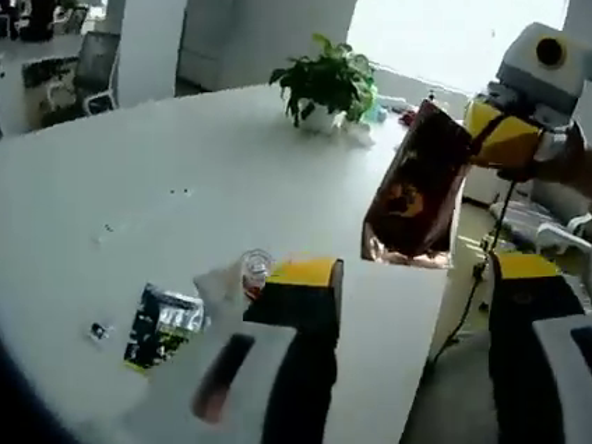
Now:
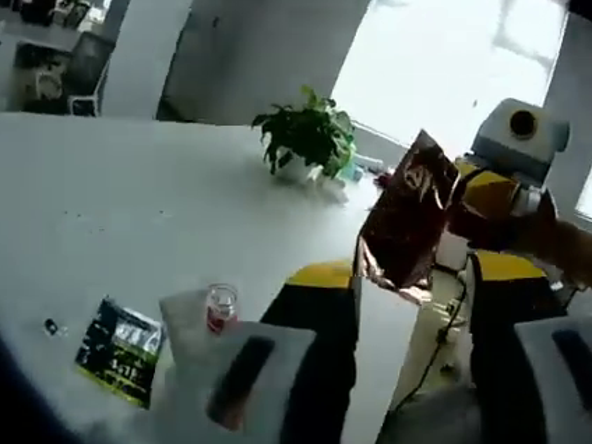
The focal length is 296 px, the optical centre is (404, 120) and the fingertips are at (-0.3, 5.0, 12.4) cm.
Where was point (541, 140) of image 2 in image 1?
[569, 70]
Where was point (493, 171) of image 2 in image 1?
[516, 112]
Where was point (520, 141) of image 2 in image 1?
[547, 71]
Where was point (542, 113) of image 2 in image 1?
[568, 41]
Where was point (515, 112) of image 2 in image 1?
[541, 39]
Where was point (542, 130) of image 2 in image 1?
[571, 60]
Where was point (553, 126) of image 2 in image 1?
[582, 56]
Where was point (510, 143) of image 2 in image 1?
[537, 72]
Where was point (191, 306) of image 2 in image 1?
[226, 278]
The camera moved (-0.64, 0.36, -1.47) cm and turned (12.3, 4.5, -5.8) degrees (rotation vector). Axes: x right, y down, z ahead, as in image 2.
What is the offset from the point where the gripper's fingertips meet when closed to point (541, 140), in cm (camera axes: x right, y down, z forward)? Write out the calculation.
Same point in image 1: (569, 70)
Lens distortion: too large to triangulate
Depth ≈ 23.9 cm
Right of the camera ≈ 11.9 cm
Down from the camera ≈ 1.7 cm
From the fingertips = (right, down, depth) − fingertips = (11.9, 1.7, 23.9) − (-0.3, 5.0, 12.4) = (12.2, -3.3, 11.5) cm
Between the fingers? no
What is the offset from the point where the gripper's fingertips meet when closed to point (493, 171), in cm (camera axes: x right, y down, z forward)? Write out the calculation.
Same point in image 1: (516, 112)
Lens distortion: too large to triangulate
Depth ≈ 24.9 cm
Right of the camera ≈ 7.8 cm
Down from the camera ≈ 4.4 cm
From the fingertips = (right, down, depth) − fingertips = (7.8, 4.4, 24.9) − (-0.3, 5.0, 12.4) = (8.1, -0.6, 12.5) cm
Between the fingers? no
